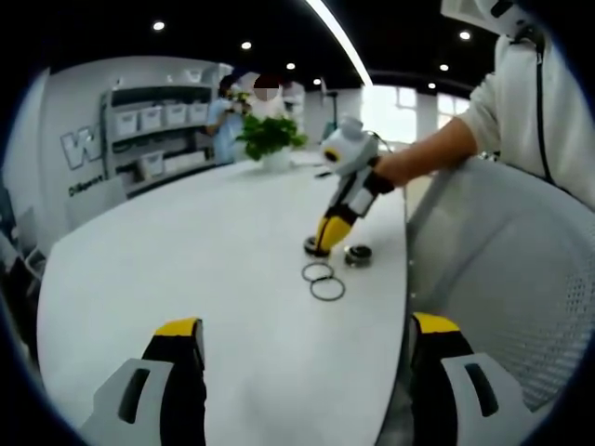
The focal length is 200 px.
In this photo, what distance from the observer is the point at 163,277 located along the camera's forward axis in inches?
9.76

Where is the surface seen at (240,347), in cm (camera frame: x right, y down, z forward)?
(-6.1, 11.7, 16.0)

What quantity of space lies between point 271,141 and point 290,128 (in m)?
0.11

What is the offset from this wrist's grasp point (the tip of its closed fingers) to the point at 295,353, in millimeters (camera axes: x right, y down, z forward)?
(-11, 59, 43)

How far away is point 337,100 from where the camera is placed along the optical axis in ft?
14.94

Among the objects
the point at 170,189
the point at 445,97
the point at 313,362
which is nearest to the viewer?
the point at 313,362

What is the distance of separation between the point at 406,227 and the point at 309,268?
274mm

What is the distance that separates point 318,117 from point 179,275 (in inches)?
212.04

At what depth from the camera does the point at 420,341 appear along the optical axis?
72mm

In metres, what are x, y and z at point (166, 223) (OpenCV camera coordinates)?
(-0.360, -0.010, 0.435)

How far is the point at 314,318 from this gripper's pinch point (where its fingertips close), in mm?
91

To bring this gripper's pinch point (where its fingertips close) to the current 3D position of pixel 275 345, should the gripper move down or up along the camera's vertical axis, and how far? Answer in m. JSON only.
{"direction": "down", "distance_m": 0.055}

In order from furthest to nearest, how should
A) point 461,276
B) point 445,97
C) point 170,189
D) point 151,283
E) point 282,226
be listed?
point 445,97, point 170,189, point 282,226, point 151,283, point 461,276

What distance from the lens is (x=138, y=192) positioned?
6.043ft

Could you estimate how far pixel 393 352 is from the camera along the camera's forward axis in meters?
0.15

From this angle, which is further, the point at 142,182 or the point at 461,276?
the point at 142,182

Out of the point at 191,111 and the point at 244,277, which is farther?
the point at 191,111

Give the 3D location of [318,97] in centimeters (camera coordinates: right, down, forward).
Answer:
(40.1, -349.6, 448.9)

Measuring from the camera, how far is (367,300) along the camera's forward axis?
0.707 feet

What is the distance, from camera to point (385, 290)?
22.8 cm

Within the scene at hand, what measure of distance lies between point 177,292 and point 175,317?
0.05 meters

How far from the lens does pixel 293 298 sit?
8.83 inches

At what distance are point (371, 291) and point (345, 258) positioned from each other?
2.71 inches

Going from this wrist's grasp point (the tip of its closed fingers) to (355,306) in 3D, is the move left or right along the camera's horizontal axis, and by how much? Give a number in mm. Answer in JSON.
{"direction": "right", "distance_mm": 56}

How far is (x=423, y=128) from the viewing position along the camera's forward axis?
387.5cm

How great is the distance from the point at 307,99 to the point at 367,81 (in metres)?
1.73

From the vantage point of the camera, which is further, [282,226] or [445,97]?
[445,97]
